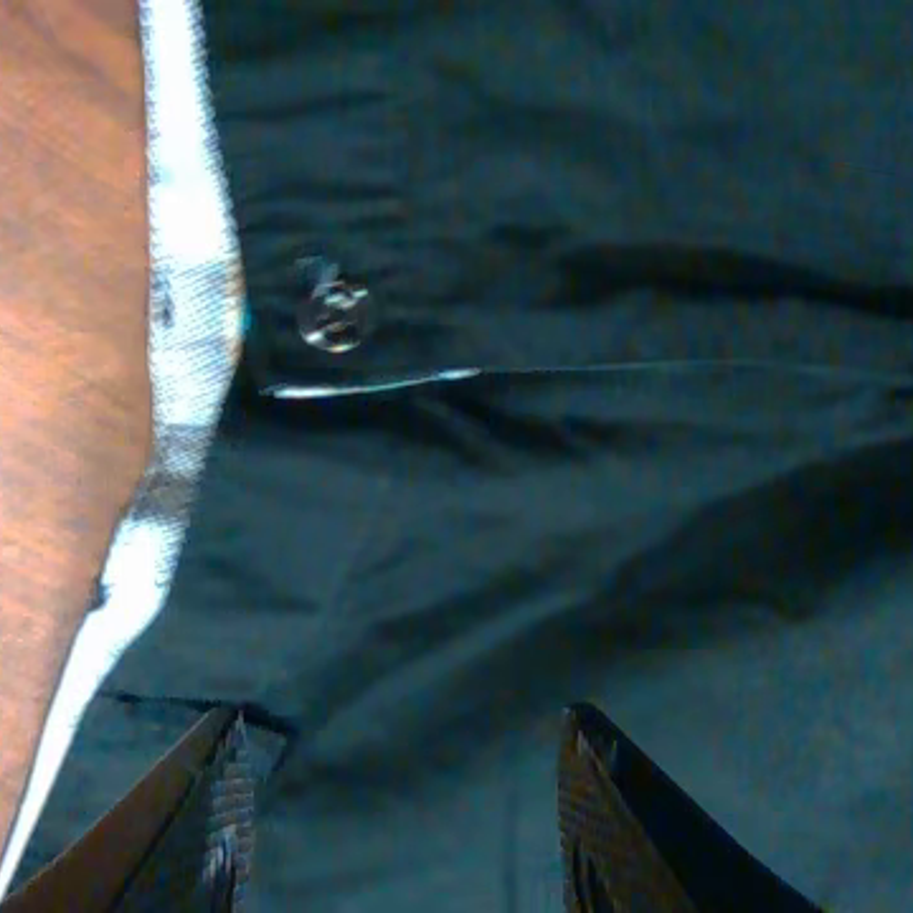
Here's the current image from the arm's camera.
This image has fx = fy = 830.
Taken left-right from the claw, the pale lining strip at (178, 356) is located 5.4 cm to the left.
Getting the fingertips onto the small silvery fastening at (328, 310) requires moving 1.9 cm to the left, 1.9 cm up and 11.6 cm forward.
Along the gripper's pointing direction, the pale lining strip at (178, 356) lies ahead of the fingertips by 11.2 cm.
